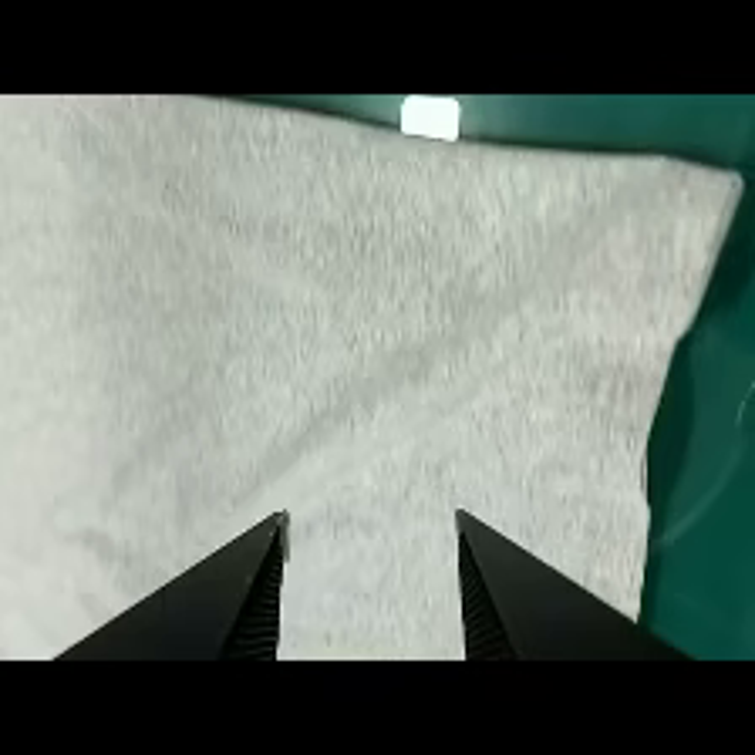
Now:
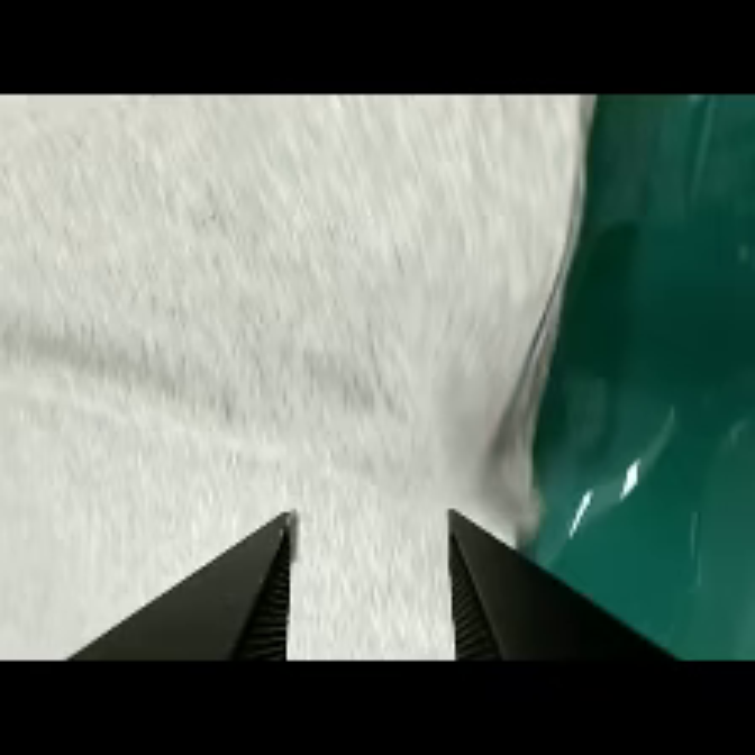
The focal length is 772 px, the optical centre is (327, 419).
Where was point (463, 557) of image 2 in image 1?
on the gripper
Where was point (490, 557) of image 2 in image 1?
on the gripper
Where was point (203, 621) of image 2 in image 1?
on the gripper
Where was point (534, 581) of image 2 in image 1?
on the gripper
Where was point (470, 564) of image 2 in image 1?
on the gripper
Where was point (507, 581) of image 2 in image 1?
on the gripper
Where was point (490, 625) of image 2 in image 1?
on the gripper
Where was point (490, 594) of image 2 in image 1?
on the gripper
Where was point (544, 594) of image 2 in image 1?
on the gripper
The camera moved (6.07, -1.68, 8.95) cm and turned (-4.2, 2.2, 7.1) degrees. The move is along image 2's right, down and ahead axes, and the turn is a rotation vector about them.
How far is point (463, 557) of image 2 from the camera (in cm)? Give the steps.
Same point in image 1: it moves with the camera, so can't triangulate
Estimated depth ≈ 14.3 cm
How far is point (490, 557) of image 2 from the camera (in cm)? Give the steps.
Same point in image 1: it moves with the camera, so can't triangulate
Estimated depth ≈ 13.8 cm
